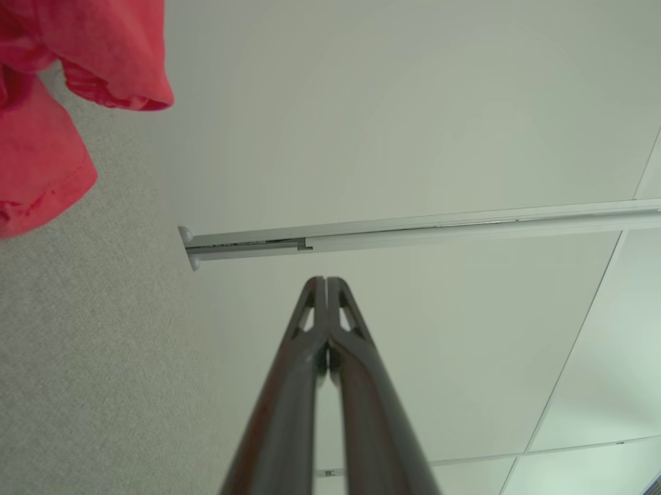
Please give distance of pixel 127,227 from pixel 38,248.
Options: 55 mm | 32 mm | 96 mm
Answer: 96 mm
Depth check: which is nearer the camera, pixel 232,115 or pixel 38,248?
Options: pixel 232,115 | pixel 38,248
Answer: pixel 38,248
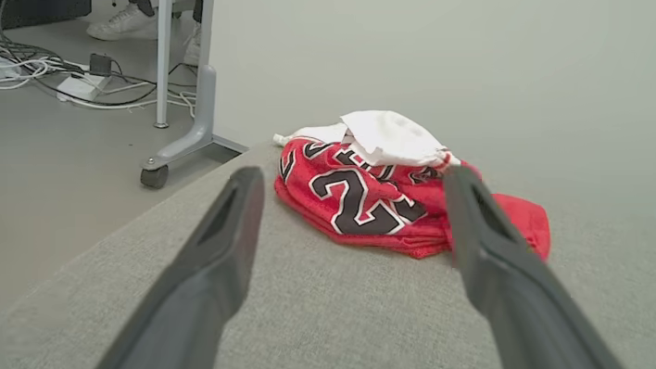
Please give distance of pixel 197,300 from the garment at 400,201.
Options: 145 mm | 269 mm
Answer: 269 mm
Depth check: which is nearer the camera, pixel 197,300 or the garment at 400,201?
Options: pixel 197,300 | the garment at 400,201
Answer: pixel 197,300
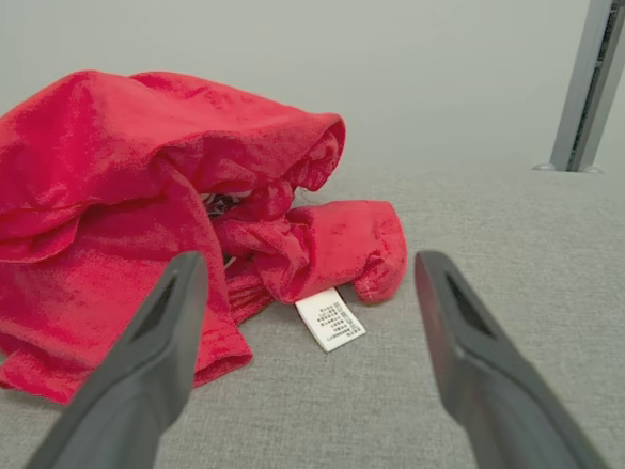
Please give distance of pixel 568,326 from the garment at 119,196.
Options: 108 mm | 233 mm
Answer: 233 mm
Depth check: which is nearer the camera, pixel 568,326 or the garment at 119,196?
Options: the garment at 119,196 | pixel 568,326
Answer: the garment at 119,196
